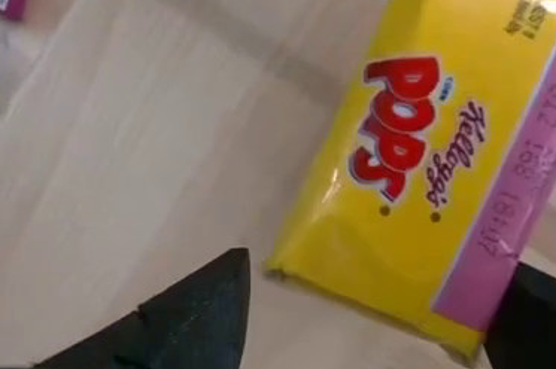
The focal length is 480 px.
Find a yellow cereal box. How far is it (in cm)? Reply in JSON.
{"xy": [494, 55], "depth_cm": 8.0}
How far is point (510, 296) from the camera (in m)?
0.086
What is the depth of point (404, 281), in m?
0.083
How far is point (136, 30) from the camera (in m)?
0.206
